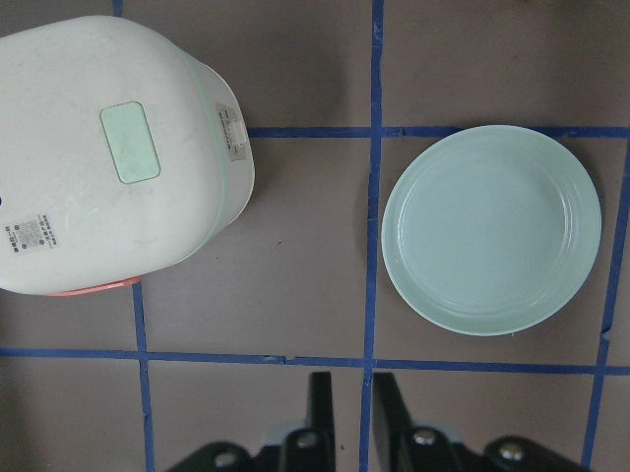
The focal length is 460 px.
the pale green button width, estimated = 2.5 cm.
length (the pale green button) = 4.5 cm.
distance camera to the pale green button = 26.5 cm.
